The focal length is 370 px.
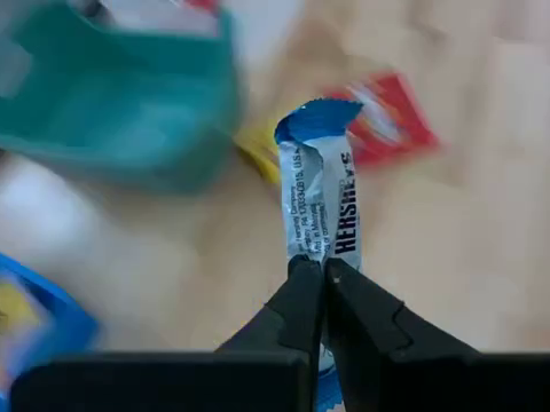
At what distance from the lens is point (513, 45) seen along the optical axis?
0.312m

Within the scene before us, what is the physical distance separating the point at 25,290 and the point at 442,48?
1.248 ft

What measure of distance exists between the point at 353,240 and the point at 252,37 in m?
0.319

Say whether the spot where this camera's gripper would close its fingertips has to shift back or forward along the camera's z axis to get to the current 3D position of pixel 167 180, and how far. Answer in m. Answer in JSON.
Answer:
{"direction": "forward", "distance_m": 0.142}

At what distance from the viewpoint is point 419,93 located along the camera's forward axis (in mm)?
308

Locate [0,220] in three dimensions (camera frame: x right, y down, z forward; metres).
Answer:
(-0.239, 0.013, 0.330)

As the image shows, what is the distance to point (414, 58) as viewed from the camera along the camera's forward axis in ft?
1.067

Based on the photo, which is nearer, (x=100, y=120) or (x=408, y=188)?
(x=408, y=188)

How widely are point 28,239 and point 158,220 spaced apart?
116mm

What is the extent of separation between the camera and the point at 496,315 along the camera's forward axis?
227 mm

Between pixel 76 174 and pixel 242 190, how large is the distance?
137 millimetres

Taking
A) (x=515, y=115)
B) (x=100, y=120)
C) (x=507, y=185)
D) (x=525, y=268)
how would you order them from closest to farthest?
(x=525, y=268)
(x=507, y=185)
(x=515, y=115)
(x=100, y=120)

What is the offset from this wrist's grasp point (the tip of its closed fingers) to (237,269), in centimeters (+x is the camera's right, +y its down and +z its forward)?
(-4.1, 2.6, 16.2)

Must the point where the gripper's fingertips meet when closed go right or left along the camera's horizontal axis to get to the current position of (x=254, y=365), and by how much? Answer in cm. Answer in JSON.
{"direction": "left", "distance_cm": 1.6}

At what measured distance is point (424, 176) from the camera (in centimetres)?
27.6

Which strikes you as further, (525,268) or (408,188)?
(408,188)

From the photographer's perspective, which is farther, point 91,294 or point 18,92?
point 18,92

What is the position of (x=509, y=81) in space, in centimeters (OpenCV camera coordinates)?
(19.4, -10.3, 29.8)

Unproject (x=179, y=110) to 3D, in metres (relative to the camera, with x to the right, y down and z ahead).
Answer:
(-0.087, -0.088, 0.344)

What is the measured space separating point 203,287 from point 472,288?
18.4 centimetres

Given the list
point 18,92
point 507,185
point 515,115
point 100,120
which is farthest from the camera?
point 100,120

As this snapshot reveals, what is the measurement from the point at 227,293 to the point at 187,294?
3.0 centimetres

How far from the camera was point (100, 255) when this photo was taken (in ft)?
0.975

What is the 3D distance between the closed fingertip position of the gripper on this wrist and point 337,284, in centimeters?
2.3

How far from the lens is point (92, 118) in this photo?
0.356 m

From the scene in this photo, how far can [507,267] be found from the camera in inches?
9.36

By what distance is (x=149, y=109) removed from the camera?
351mm
